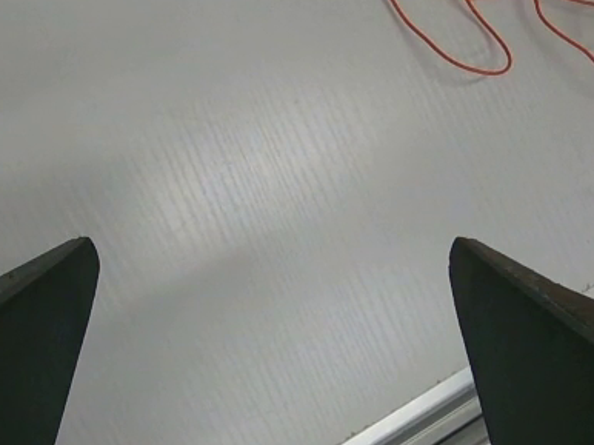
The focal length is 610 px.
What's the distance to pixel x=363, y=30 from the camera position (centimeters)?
29.5 centimeters

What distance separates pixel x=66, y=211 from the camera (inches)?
10.0 inches

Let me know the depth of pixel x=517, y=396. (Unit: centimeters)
11.2 centimeters

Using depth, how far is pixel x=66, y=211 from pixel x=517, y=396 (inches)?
7.9 inches

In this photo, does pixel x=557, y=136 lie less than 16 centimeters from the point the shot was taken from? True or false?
false

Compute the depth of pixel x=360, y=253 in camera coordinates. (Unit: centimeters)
29.4 centimeters

